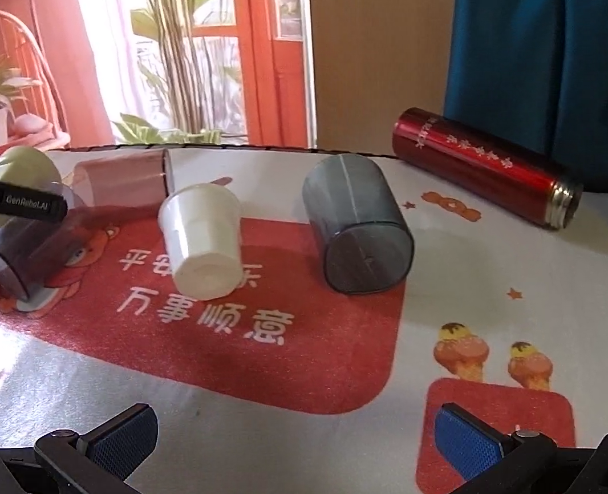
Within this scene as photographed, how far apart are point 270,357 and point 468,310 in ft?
0.455

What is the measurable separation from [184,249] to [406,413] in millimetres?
173

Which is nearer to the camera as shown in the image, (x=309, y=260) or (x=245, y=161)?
(x=309, y=260)

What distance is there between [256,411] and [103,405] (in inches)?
3.85

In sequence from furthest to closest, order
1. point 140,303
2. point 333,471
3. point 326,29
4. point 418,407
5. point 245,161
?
point 326,29 > point 245,161 > point 140,303 > point 418,407 > point 333,471

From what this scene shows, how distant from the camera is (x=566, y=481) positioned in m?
0.071

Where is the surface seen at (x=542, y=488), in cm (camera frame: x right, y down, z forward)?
(5.3, 5.1, 7.2)

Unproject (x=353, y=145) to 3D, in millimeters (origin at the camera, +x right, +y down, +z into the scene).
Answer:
(83, -172, 705)

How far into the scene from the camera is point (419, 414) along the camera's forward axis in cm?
21.6

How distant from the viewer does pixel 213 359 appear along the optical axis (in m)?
0.257

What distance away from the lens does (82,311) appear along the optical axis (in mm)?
297

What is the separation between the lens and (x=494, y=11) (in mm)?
333

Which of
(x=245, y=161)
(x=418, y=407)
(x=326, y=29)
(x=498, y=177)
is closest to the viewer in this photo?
(x=418, y=407)

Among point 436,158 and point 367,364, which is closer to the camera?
point 367,364

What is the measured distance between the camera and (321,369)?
24.6 centimetres

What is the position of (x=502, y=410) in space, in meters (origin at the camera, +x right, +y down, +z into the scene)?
(0.115, 0.090, 0.212)

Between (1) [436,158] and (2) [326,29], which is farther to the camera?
(2) [326,29]

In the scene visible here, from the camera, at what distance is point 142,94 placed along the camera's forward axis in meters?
0.706

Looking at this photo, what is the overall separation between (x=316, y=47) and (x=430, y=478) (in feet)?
2.040

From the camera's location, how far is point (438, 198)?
1.301ft

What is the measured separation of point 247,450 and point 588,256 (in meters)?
0.323

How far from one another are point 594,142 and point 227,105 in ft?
1.850

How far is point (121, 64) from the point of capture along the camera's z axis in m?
0.670
